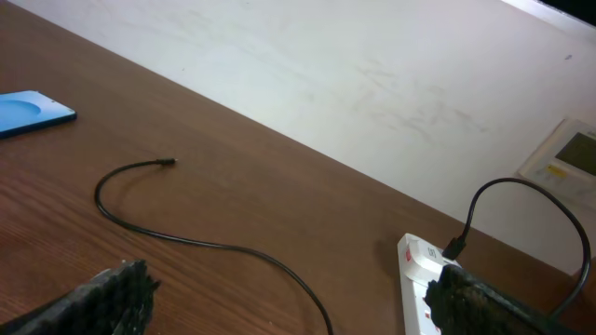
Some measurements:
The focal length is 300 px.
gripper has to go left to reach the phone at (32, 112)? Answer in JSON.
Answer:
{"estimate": true}
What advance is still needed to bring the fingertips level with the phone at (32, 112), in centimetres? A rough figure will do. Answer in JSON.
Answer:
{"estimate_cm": 29}
